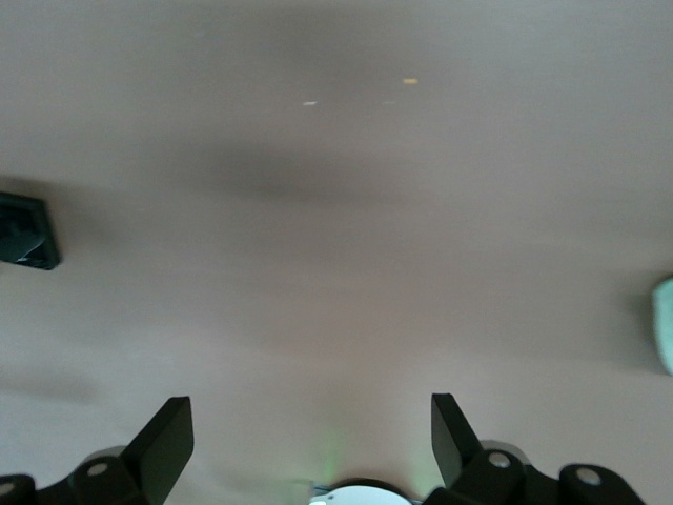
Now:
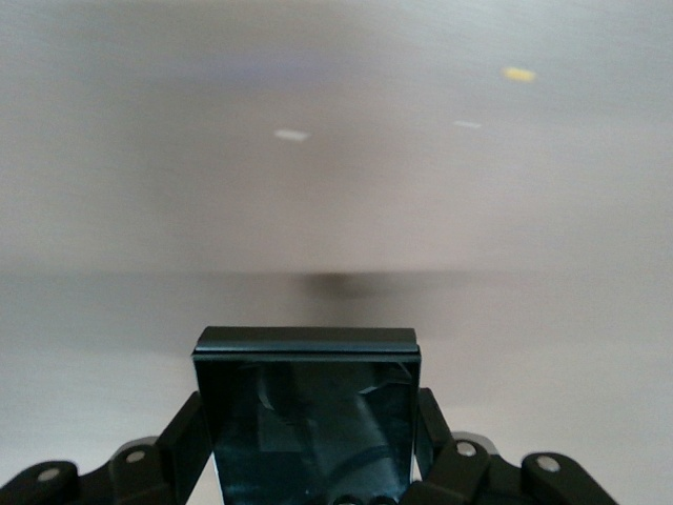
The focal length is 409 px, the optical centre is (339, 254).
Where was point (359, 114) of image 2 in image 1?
[341, 95]
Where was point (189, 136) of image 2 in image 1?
[268, 101]
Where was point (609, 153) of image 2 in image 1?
[458, 119]
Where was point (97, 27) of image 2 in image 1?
[236, 54]
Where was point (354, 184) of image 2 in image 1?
[339, 127]
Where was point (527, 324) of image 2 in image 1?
[428, 209]
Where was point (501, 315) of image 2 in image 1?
[414, 202]
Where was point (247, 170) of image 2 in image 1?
[292, 118]
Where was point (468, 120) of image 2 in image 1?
[390, 100]
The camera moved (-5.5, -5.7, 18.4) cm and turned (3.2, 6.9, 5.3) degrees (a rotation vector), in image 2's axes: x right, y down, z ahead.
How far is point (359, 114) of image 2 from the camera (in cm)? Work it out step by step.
Same point in image 1: (341, 95)
Lens distortion: small
Corrected for the turn = (341, 95) rotated by (-3.2, -6.9, -5.3) degrees = (278, 122)
Parallax in x = 278 − 359 = -81 px
Pixels from centre = 278 − 339 = -61 px
Depth = (focal length × move right − pixels from centre × move ahead) / parallax = (409 × (-5.5) − (-61) × 18.4) / (-81) = (-2249.5 − (-1122.4)) / (-81) = -1127.1 / (-81) = 13.9 cm
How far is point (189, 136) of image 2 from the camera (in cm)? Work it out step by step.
Same point in image 1: (268, 101)
Lens distortion: small
Corrected for the turn = (268, 101) rotated by (-3.2, -6.9, -5.3) degrees = (205, 132)
Parallax in x = 205 − 189 = 16 px
Pixels from centre = 205 − 339 = -134 px
Depth = (focal length × move right − pixels from centre × move ahead) / parallax = (409 × (-5.5) − (-134) × 18.4) / 16 = (-2249.5 − (-2465.6)) / 16 = 216.1 / 16 = 13.5 cm
